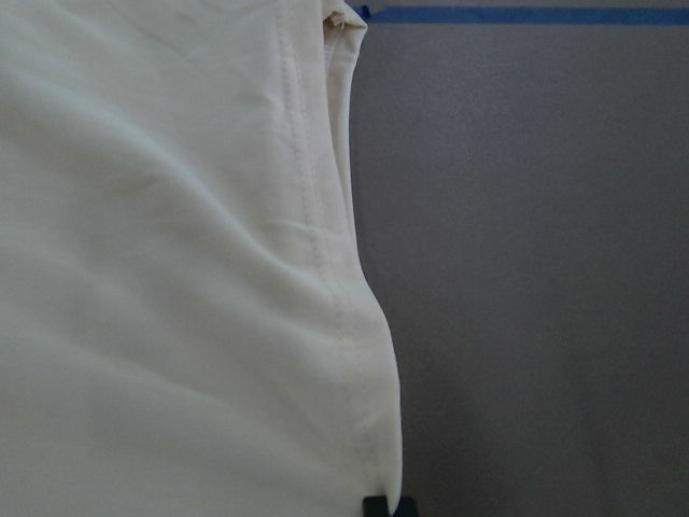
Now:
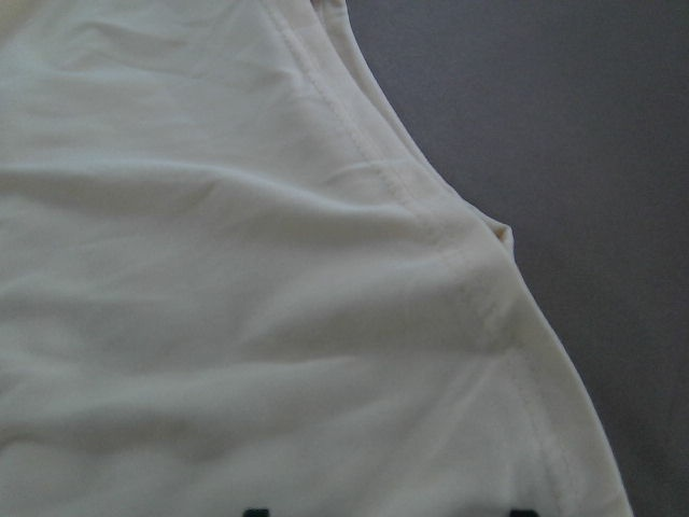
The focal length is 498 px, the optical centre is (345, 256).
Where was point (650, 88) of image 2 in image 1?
[586, 261]
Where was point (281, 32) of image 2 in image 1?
[285, 55]
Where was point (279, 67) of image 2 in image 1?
[269, 90]
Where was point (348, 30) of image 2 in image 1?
[348, 81]
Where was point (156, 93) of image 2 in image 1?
[143, 64]
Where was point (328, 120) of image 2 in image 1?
[291, 165]
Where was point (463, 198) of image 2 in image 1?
[377, 294]
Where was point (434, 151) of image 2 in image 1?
[373, 237]
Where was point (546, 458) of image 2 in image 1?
out of view
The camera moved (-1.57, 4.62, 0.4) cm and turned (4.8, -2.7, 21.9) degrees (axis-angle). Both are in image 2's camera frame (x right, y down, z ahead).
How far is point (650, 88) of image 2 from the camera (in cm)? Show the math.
In image 1: (586, 261)
Lens distortion: small
With the camera's turn undone = (586, 261) rotated by (-4.8, 2.7, -21.9) degrees = (606, 206)
Disparity in y = 206 - 88 = 118 px
Pixels from centre = 206 - 256 = -50 px
Depth = (focal length * move down - pixels from centre * move ahead) / disparity = (498 * 4.62 - (-50) * 0.4) / 118 = (2300.76 - (-20)) / 118 = 2320.76 / 118 = 19.7 cm
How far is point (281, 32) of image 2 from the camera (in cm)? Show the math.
In image 1: (285, 55)
Lens distortion: small
With the camera's turn undone = (285, 55) rotated by (-4.8, 2.7, -21.9) degrees = (249, 133)
Disparity in y = 133 - 32 = 101 px
Pixels from centre = 133 - 256 = -123 px
Depth = (focal length * move down - pixels from centre * move ahead) / disparity = (498 * 4.62 - (-123) * 0.4) / 101 = (2300.76 - (-49.2)) / 101 = 2349.96 / 101 = 23.3 cm
